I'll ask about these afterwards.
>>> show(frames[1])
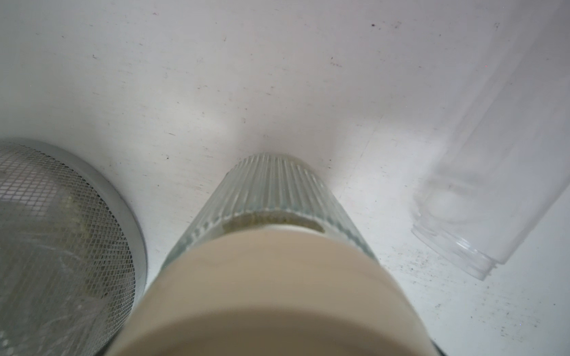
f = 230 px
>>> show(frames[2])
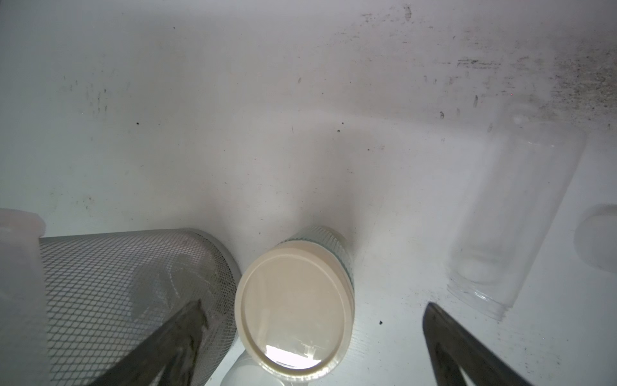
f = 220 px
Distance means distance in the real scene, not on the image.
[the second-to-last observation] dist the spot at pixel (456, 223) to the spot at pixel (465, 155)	55 mm.
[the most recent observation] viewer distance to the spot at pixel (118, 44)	360 mm.
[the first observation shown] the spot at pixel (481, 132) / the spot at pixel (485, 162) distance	24 mm.
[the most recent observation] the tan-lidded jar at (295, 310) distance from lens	139 mm.
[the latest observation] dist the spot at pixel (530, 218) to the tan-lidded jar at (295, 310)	279 mm.
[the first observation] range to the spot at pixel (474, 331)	234 mm.
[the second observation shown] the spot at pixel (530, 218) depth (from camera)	242 mm.
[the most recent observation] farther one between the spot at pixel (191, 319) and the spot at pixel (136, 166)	The spot at pixel (136, 166).
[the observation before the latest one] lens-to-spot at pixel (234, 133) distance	177 mm.
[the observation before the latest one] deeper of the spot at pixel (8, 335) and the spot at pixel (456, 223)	The spot at pixel (456, 223).
